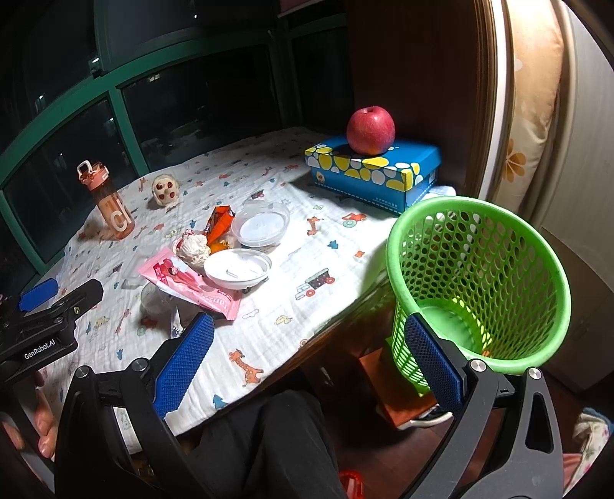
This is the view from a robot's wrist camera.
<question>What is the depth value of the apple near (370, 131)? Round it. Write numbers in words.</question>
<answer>Thirteen inches</answer>
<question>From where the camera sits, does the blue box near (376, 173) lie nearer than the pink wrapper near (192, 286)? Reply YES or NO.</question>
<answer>NO</answer>
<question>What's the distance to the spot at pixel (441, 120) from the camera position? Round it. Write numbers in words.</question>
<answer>Thirteen inches</answer>
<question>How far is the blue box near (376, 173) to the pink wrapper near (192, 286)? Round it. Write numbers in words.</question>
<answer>Twelve inches</answer>
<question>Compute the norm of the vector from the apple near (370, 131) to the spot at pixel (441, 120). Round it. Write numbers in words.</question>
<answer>Six inches</answer>
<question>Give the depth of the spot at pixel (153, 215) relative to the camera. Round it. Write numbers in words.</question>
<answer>Twenty-one inches</answer>
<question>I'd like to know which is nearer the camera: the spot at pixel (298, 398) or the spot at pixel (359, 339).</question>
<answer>The spot at pixel (298, 398)</answer>
